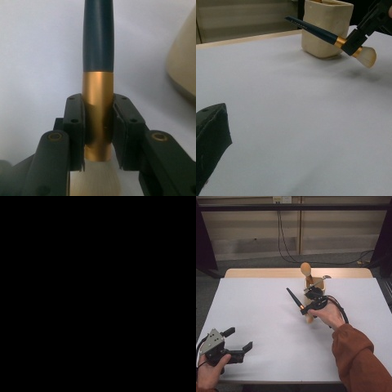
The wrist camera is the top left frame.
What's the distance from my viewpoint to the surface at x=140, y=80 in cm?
15.7 cm

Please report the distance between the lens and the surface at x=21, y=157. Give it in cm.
15.2 cm

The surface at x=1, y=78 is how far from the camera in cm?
17.3 cm

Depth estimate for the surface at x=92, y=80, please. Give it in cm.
7.9 cm

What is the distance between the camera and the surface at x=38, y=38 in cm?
17.9 cm

